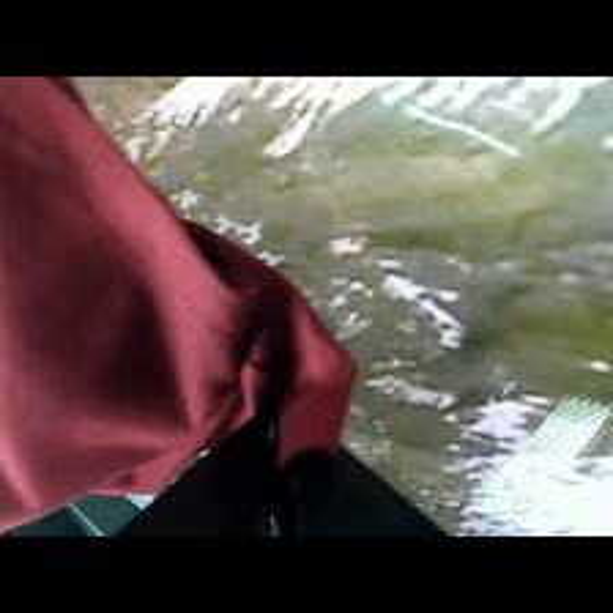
Looking at this photo, what's the depth of the point at (545, 313)? [millimetres] Answer in a sentence. The camera sees the point at (545, 313) at a depth of 110 mm.
Looking at this photo, is the point at (244, 217) or the point at (567, 223) farther from where the picture was taken? Answer in a sentence. Of the point at (244, 217) and the point at (567, 223), the more remote from the camera is the point at (244, 217).
Of the point at (540, 225) and the point at (223, 154), which has the smaller depth? Answer in a sentence. Comparing the point at (540, 225) and the point at (223, 154), the smaller distance from the camera belongs to the point at (540, 225).
please estimate depth for the point at (225, 108)
[millimetres] Answer in a sentence. The depth of the point at (225, 108) is 140 mm.
